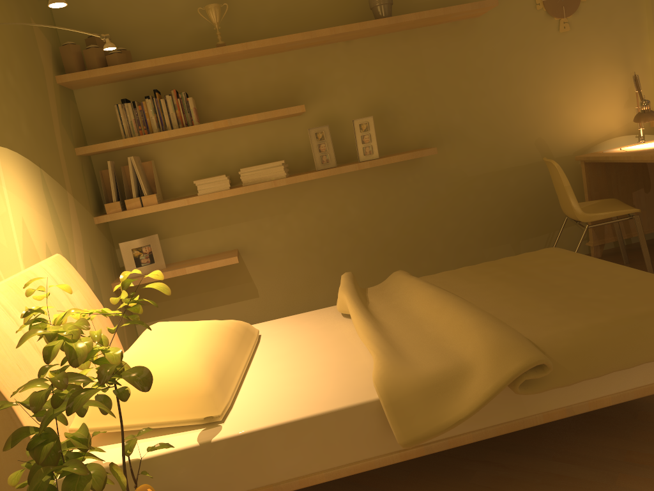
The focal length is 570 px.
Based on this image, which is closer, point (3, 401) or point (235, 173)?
point (3, 401)

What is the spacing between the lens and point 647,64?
3.93m

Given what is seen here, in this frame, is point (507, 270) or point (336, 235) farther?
point (336, 235)

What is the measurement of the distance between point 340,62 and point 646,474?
2.82 metres

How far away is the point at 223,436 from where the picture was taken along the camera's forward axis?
1600mm

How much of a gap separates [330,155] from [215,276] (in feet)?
3.57

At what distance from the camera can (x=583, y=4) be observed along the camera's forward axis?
380cm

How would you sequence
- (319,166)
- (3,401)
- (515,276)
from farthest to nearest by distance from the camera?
(319,166), (515,276), (3,401)

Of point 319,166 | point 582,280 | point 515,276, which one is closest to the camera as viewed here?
point 582,280

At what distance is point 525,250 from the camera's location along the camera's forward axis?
4.00 meters

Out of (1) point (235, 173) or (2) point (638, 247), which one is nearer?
(1) point (235, 173)

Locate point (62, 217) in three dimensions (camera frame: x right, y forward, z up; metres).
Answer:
(-1.28, 2.75, 0.13)

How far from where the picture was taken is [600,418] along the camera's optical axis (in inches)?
79.0

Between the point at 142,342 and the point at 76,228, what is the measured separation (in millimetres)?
1162

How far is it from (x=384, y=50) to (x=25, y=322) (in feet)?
9.48

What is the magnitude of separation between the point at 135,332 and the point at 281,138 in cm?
156

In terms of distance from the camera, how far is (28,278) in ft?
6.65

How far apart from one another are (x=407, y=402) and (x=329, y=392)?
261 mm

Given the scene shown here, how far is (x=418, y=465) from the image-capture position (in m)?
1.94

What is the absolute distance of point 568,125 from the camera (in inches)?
154

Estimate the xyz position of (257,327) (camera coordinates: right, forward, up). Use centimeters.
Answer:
(-32, 257, -37)

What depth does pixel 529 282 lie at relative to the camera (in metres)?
2.29

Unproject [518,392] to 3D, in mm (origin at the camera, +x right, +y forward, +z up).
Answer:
(535, 1578, -408)
